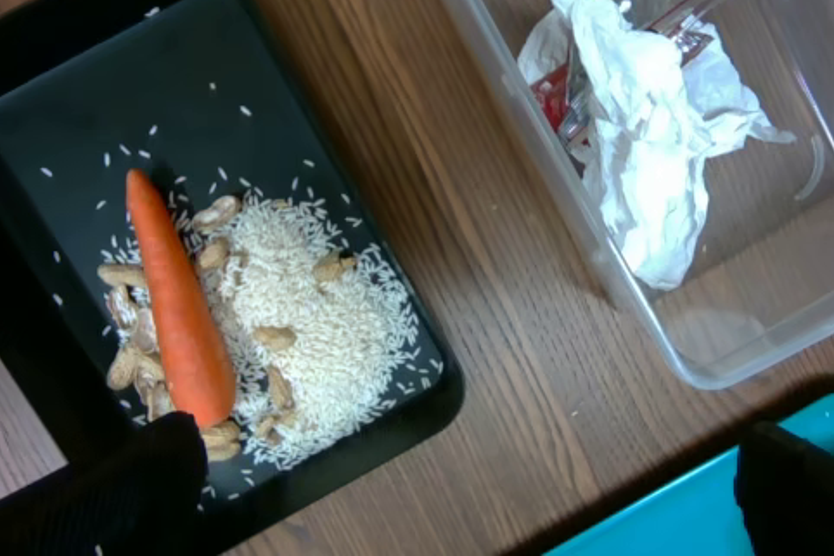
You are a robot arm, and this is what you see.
Viewed through the wrist-mounted camera, the teal tray at (684, 520) is displaced vertically from the gripper's boresight by 0.219 m down.
The teal tray at (684, 520) lies ahead of the gripper tips, along the gripper axis, by 0.155 m.
For the fingertips to be even with the black tray at (52, 89), the arm must advance 0.227 m.
In the gripper frame, the vertical correction needed to align with the black tray at (52, 89) is 0.018 m up.
The TCP must translate sideways to align with the teal tray at (684, 520), by 0.127 m right.
